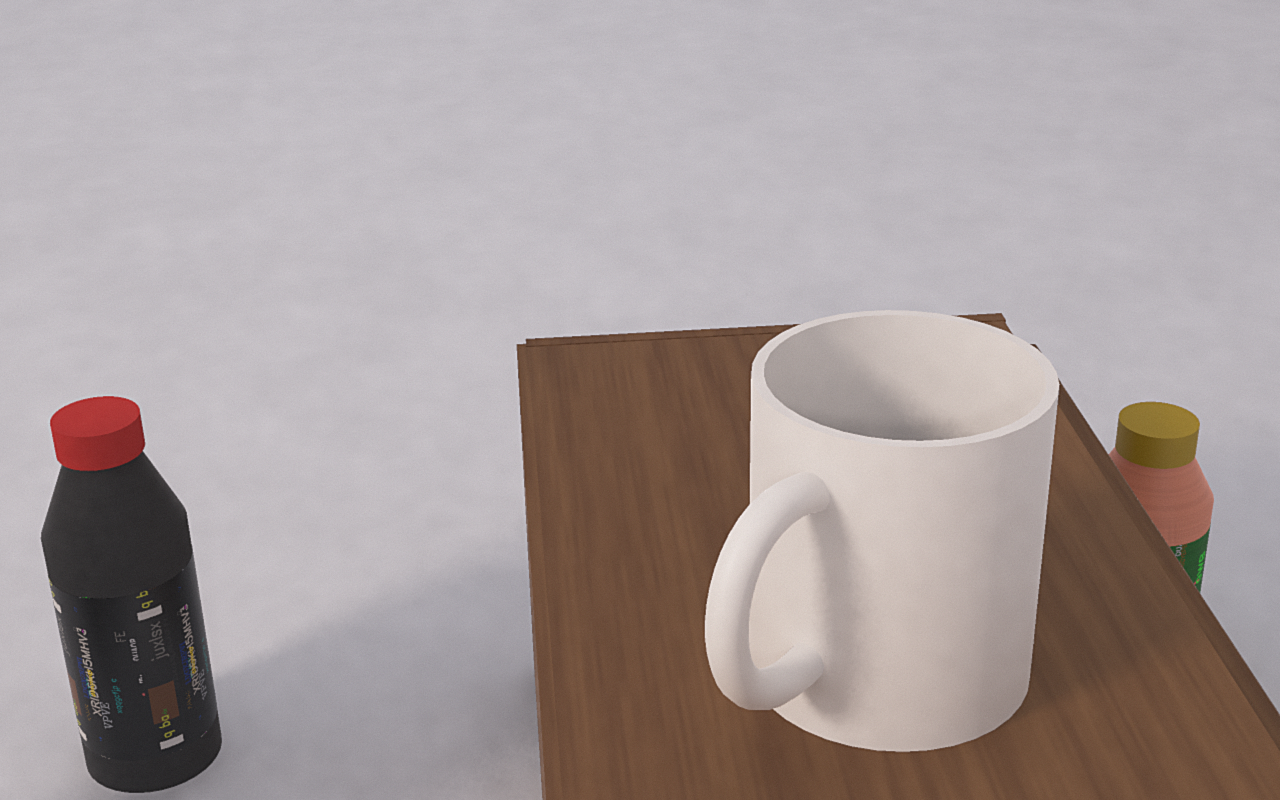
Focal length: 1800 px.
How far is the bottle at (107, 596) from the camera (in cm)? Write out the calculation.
Real size ~ 4.9 cm
Endpoints: (54, 605), (197, 582)
Apparent size = sqrt((197 - 54)**2 + (605 - 582)**2) = 145 px
Depth = focal length * real size / apparent size = 1800 * 4.9 / 145 = 60.8 cm
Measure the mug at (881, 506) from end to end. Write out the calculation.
Real size ~ 11.2 cm
Endpoints: (857, 746), (901, 311)
Apparent size = sqrt((901 - 857)**2 + (746 - 311)**2) = 437 px
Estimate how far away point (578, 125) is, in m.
1.322
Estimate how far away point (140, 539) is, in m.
0.619
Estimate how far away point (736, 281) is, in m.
1.065
